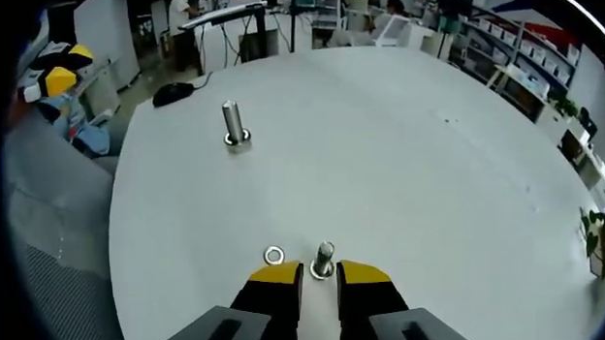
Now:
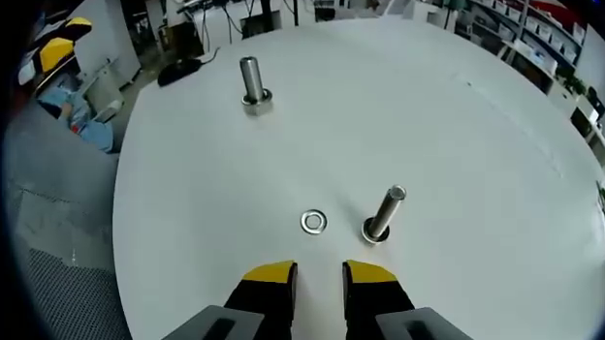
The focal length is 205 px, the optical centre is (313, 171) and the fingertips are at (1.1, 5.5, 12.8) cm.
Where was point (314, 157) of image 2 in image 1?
[281, 199]
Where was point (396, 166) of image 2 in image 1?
[365, 205]
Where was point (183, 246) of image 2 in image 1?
[172, 264]
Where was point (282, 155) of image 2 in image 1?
[254, 195]
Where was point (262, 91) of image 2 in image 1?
[242, 133]
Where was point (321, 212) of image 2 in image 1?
[281, 248]
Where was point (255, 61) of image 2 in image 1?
[236, 107]
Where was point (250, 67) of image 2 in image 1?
[231, 112]
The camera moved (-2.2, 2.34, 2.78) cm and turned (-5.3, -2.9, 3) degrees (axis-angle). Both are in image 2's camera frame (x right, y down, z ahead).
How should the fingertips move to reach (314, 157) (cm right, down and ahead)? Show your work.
In image 1: (281, 199)
Lens distortion: small
With the camera's turn undone = (281, 199) rotated by (5.3, 2.9, -3) degrees = (293, 181)
Shift in y = 181 - 157 = 24 px
Pixels from centre = 181 - 171 = 10 px
Depth = (focal length · move down - pixels from centre · move ahead) / shift = (205 · 2.34 - 10 · 2.78) / 24 = (479.7 - 27.8) / 24 = 451.9 / 24 = 18.8 cm
Right of the camera = (x - centre x) · depth / focal length = (314 - 313) · 18.8 / 205 = 0.1 cm
Down from the camera = (y - centre y) · depth / focal length = (157 - 171) · 18.8 / 205 = -1.3 cm
From the fingertips = (right, down, depth) - fingertips = (0.1, -1.3, 18.8) - (1.1, 5.5, 12.8) = (-1.0, -6.8, 6.0) cm
If I closed now, would that point be between the fingertips? no
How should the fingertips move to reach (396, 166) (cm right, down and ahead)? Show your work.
In image 1: (365, 205)
Lens distortion: too large to triangulate
Depth by eye ≈ 17.2 cm
Right of the camera ≈ 7.3 cm
Down from the camera ≈ -0.5 cm
From the fingertips = (right, down, depth) - fingertips = (7.3, -0.5, 17.2) - (1.1, 5.5, 12.8) = (6.2, -6.0, 4.4) cm
If I closed now, would that point be between the fingertips? no
